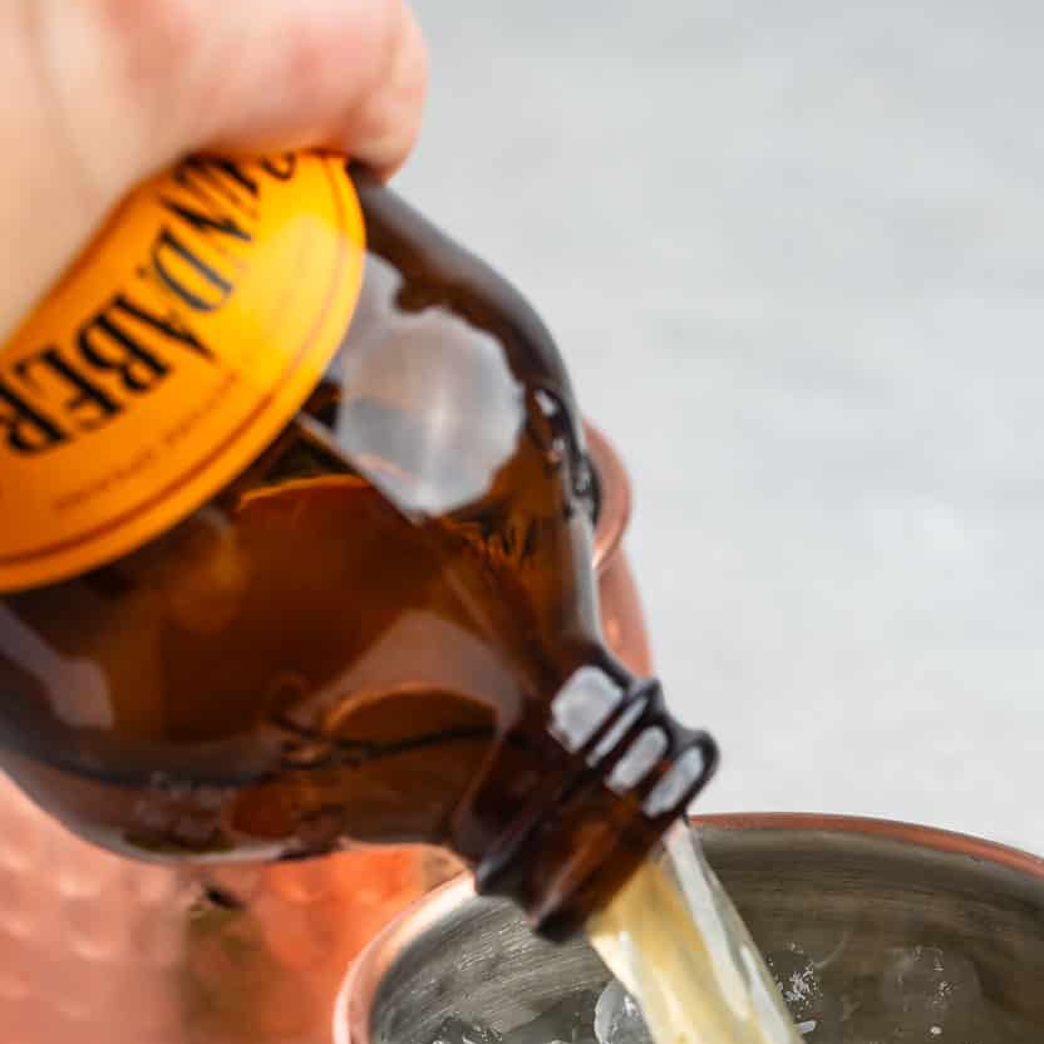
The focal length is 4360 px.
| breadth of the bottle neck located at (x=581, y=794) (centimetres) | 2.6 |
